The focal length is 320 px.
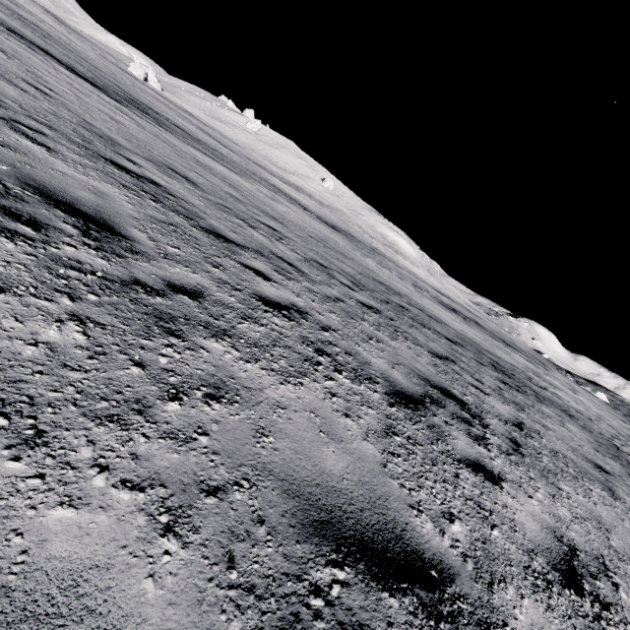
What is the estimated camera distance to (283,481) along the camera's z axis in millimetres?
1922

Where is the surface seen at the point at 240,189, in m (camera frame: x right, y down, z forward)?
(-3.20, -5.40, 13.56)

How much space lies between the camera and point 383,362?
4.97 meters

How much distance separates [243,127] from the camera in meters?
78.2

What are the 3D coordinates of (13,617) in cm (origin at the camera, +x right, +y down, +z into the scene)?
(-89, 89, 93)

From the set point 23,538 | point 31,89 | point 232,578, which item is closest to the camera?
point 23,538

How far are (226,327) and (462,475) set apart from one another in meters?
2.89

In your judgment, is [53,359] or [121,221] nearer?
[53,359]

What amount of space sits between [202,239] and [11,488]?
4231 millimetres

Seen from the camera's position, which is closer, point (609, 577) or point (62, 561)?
point (62, 561)

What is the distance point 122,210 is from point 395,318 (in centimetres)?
689

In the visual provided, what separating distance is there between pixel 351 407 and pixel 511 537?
1.81 meters

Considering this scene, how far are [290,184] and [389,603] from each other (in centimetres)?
5927

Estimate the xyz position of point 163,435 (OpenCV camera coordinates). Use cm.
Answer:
(-82, 66, 172)

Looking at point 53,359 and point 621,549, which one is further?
point 621,549

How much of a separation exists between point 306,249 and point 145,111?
16741 mm

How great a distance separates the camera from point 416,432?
3.56m

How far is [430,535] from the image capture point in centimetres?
227

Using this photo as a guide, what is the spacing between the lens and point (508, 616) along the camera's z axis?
6.72 feet

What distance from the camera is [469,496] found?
9.97 feet

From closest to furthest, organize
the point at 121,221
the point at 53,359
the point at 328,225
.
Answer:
the point at 53,359 → the point at 121,221 → the point at 328,225

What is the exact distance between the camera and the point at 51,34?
29812 millimetres

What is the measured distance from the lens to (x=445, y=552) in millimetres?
2211
